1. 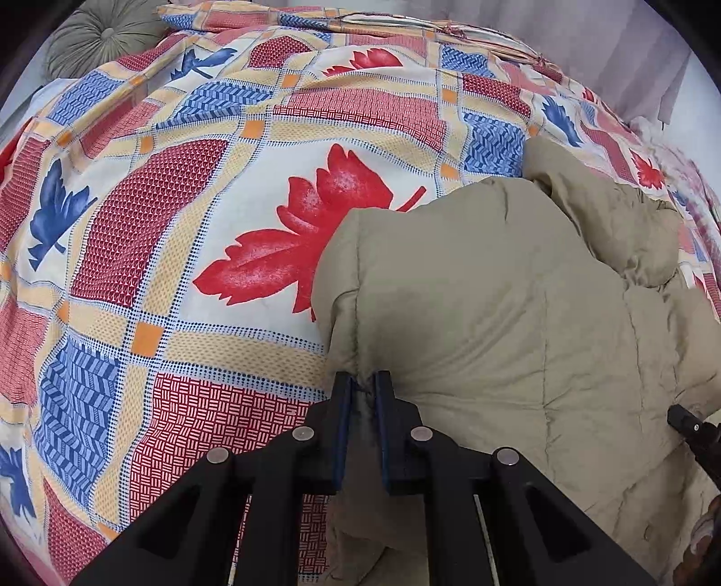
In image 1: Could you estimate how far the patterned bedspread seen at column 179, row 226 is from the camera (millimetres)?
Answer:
144 mm.
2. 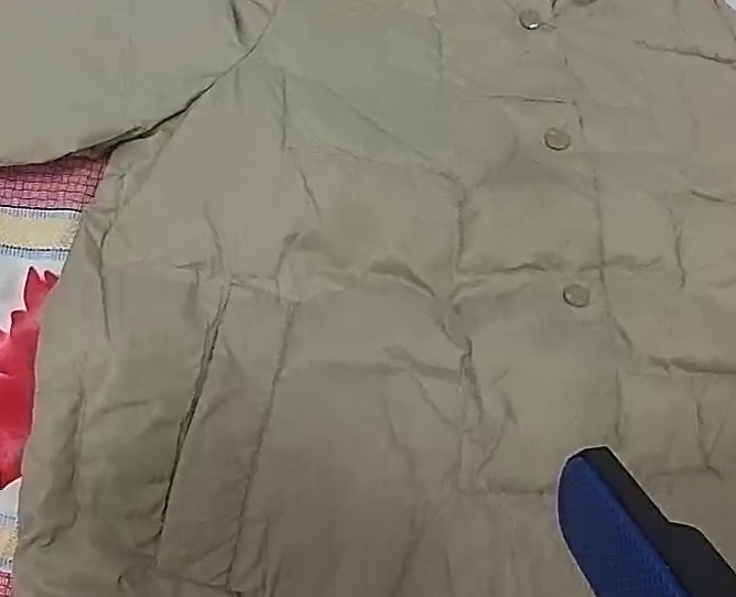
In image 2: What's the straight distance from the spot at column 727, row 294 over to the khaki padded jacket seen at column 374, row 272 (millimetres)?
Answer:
233 mm.
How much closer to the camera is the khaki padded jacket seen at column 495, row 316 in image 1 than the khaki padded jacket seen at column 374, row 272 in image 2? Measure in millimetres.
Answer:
248 mm.
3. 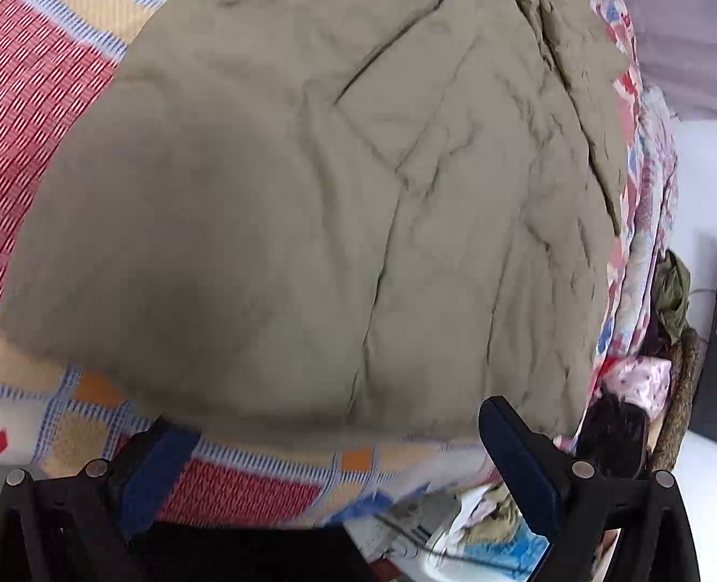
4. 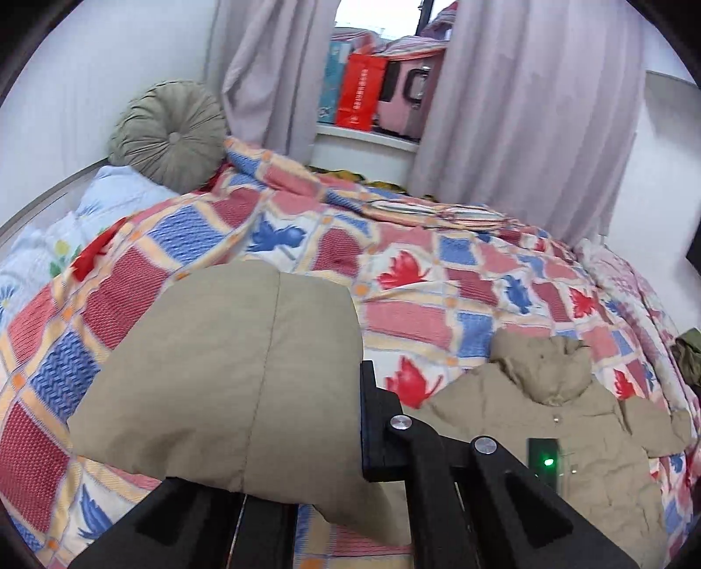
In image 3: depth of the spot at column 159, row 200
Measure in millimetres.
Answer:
94 mm.
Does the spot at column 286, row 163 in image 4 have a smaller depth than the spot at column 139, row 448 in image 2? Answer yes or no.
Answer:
No.
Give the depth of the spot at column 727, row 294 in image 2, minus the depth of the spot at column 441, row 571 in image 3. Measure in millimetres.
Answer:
-433 mm.
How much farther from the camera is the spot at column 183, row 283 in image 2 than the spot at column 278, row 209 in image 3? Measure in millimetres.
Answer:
221 mm.
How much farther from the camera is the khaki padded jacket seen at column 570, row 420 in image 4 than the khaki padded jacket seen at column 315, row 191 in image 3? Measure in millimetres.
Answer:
192 mm.
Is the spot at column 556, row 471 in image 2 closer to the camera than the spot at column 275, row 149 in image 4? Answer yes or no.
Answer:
Yes.
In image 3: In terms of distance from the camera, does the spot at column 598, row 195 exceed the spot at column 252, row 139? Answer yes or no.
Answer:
Yes.
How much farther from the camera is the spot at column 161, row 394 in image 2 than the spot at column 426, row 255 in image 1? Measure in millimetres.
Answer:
186 mm.
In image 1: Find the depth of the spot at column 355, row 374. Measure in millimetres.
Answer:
112 mm.
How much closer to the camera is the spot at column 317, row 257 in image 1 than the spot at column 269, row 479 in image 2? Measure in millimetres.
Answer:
153 mm.
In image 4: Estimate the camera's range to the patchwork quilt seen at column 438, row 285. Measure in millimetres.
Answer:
485 mm.
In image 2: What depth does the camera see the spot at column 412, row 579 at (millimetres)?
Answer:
312 mm.
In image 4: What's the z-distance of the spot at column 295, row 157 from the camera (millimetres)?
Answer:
889 mm.
